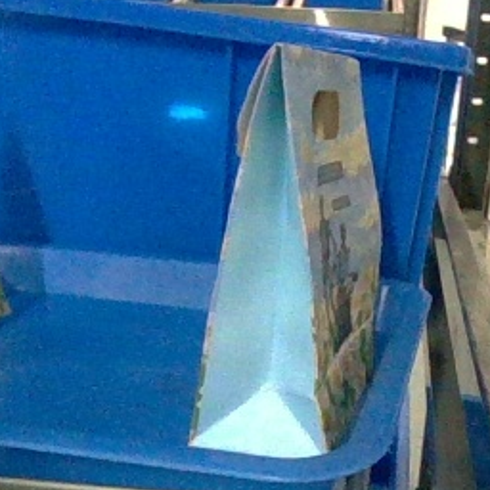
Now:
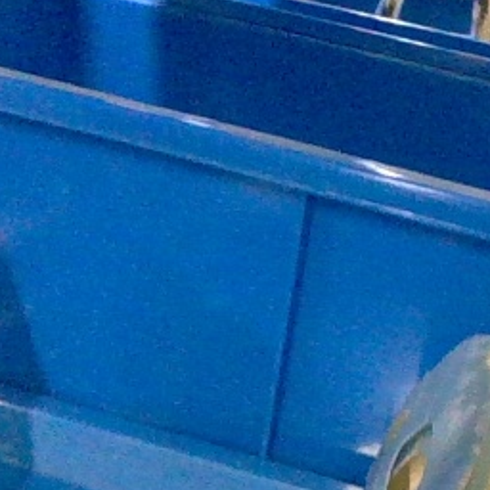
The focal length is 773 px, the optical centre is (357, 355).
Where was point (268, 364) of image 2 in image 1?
[215, 184]
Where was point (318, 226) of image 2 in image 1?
[240, 70]
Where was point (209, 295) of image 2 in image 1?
[169, 136]
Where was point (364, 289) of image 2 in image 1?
hidden
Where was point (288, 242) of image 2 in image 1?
[221, 85]
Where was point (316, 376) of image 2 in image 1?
hidden
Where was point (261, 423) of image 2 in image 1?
[214, 235]
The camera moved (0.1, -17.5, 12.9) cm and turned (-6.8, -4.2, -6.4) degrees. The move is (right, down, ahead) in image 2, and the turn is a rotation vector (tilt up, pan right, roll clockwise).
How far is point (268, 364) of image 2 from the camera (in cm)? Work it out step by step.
Same point in image 1: (215, 184)
Lens distortion: small
Without the rotation = (215, 184) rotated by (6.8, 4.2, 6.4) degrees = (294, 75)
Parallax in y = 75 - 364 = -289 px
Pixels from centre = 75 - 355 = -280 px
Depth = (focal length * move down - pixels from centre * move ahead) / parallax = (773 * (-17.5) - (-280) * 12.9) / (-289) = (-13527.5 - (-3612)) / (-289) = -9915.5 / (-289) = 34.3 cm
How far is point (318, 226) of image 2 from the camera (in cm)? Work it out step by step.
Same point in image 1: (240, 70)
Lens distortion: small
Without the rotation = (240, 70) rotated by (6.8, 4.2, 6.4) degrees = (332, -46)
Parallax in y = -46 - 226 = -272 px
Pixels from centre = -46 - 355 = -401 px
Depth = (focal length * move down - pixels from centre * move ahead) / parallax = (773 * (-17.5) - (-401) * 12.9) / (-272) = (-13527.5 - (-5172.9)) / (-272) = -8354.6 / (-272) = 30.7 cm
